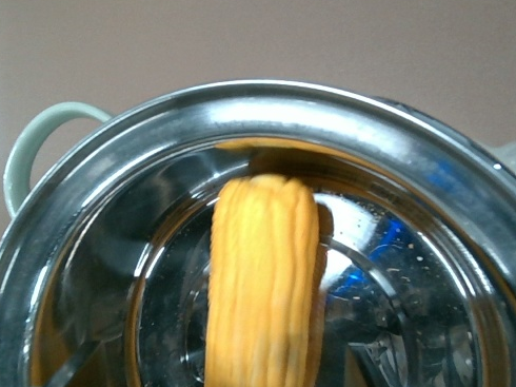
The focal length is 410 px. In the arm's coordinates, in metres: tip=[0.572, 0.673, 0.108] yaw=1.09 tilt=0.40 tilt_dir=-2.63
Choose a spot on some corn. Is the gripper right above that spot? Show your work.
Corn: pixel (264, 325)
Spot straight below the gripper: (240, 346)
Offset right in the picture ≈ 0.011 m
Offset up in the picture ≈ 0.009 m
Picture right, in the arm's axes = (cos(yaw), sin(yaw)) = (cos(1.09), sin(1.09)) = (0.462, 0.887)
Picture up, in the arm's axes = (-sin(yaw), cos(yaw)) = (-0.887, 0.462)
Move = offset right * picture right + offset up * picture up = 0.011 * (0.462, 0.887) + 0.009 * (-0.887, 0.462) = (-0.003, 0.014) m
Goal = tip + move = (0.572, 0.673) + (-0.003, 0.014) = (0.569, 0.687) m
Distance to move = sqrt((-0.003)^2 + 0.014^2) = 0.014 m
Lined up (within 0.02 m)? 0.014 < 0.02, so yes
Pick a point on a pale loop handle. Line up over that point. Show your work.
Pale loop handle: pixel (39, 129)
Spot straight below the gripper: (240, 346)
Offset right in the picture ≈ -0.090 m
Offset up in the picture ≈ 0.099 m
Picture right, in the arm's axes = (cos(yaw), sin(yaw)) = (cos(1.09), sin(1.09)) = (0.462, 0.887)
Picture up, in the arm's axes = (-sin(yaw), cos(yaw)) = (-0.887, 0.462)
Move = offset right * picture right + offset up * picture up = -0.090 * (0.462, 0.887) + 0.099 * (-0.887, 0.462) = (-0.129, -0.034) m
Goal = tip + move = (0.572, 0.673) + (-0.129, -0.034) = (0.443, 0.639) m
Distance to move = sqrt((-0.129)^2 + (-0.034)^2) = 0.133 m
Already lined up (within 0.02 m)? 0.133 >= 0.02, so no
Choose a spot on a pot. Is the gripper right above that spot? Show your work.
Pot: pixel (456, 276)
Spot straight below the gripper: (240, 346)
Offset right in the picture ≈ 0.090 m
Offset up in the picture ≈ 0.028 m
Picture right, in the arm's axes = (cos(yaw), sin(yaw)) = (cos(1.09), sin(1.09)) = (0.462, 0.887)
Picture up, in the arm's axes = (-sin(yaw), cos(yaw)) = (-0.887, 0.462)
Move = offset right * picture right + offset up * picture up = 0.090 * (0.462, 0.887) + 0.028 * (-0.887, 0.462) = (0.017, 0.093) m
Goal = tip + move = (0.572, 0.673) + (0.017, 0.093) = (0.589, 0.766) m
Distance to move = sqrt(0.017^2 + 0.093^2) = 0.095 m
Lined up (within 0.02 m)? 0.095 >= 0.02, so no
